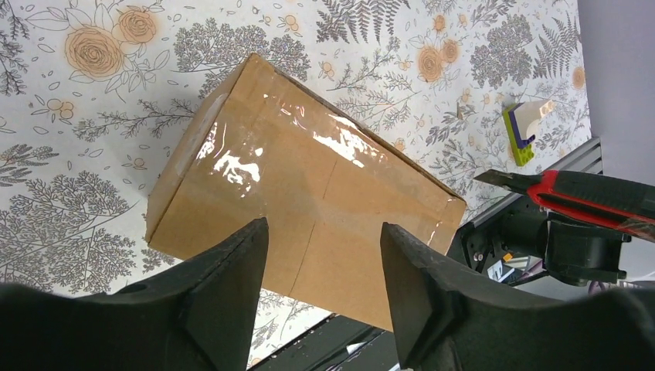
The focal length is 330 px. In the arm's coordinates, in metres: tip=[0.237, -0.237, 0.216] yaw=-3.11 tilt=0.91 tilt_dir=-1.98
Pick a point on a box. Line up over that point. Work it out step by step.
Box: pixel (276, 158)
Where the gripper would land: (287, 217)
Offset right in the image ~ -0.007 m
Offset up in the image ~ 0.032 m
Image right, in the arm's axes = (cos(yaw), sin(yaw)) = (cos(-3.11), sin(-3.11)) = (-1.000, -0.032)
Image up, in the arm's axes = (-sin(yaw), cos(yaw)) = (0.032, -1.000)
Move = offset right * image right + offset up * image up = -0.007 * (-1.000, -0.032) + 0.032 * (0.032, -1.000) = (0.008, -0.032) m
Goal = tip + move = (0.237, -0.237) + (0.008, -0.032) = (0.245, -0.269) m
Distance to move = sqrt(0.008**2 + (-0.032)**2) = 0.033 m
Lined up before moving (within 0.02 m)? 0.033 >= 0.02, so no
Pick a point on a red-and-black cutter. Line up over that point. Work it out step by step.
Red-and-black cutter: pixel (605, 201)
Where the gripper would land: (287, 217)
Offset right in the image ~ 0.125 m
Offset up in the image ~ 0.011 m
Image right, in the arm's axes = (cos(yaw), sin(yaw)) = (cos(-3.11), sin(-3.11)) = (-1.000, -0.032)
Image up, in the arm's axes = (-sin(yaw), cos(yaw)) = (0.032, -1.000)
Move = offset right * image right + offset up * image up = 0.125 * (-1.000, -0.032) + 0.011 * (0.032, -1.000) = (-0.125, -0.015) m
Goal = tip + move = (0.237, -0.237) + (-0.125, -0.015) = (0.112, -0.252) m
Distance to move = sqrt((-0.125)**2 + (-0.015)**2) = 0.126 m
Lined up before moving (within 0.02 m)? 0.126 >= 0.02, so no
